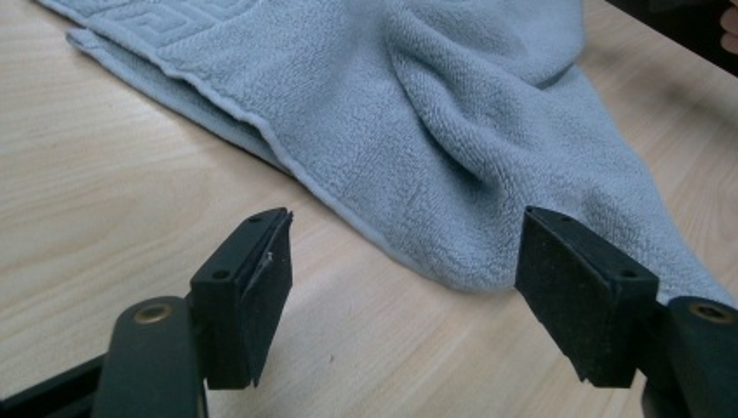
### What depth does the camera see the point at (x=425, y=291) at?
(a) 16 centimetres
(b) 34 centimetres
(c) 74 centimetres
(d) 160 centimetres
(a)

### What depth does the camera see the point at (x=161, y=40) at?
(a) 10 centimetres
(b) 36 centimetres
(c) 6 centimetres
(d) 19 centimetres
(d)

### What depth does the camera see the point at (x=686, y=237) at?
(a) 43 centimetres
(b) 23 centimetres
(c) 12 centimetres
(b)

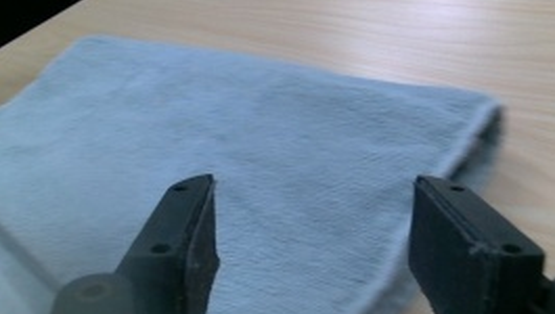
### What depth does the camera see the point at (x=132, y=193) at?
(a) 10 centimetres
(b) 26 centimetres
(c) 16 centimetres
(b)

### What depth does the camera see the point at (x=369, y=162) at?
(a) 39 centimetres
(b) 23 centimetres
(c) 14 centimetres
(b)

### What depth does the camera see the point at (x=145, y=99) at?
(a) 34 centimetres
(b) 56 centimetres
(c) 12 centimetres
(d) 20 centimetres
(a)

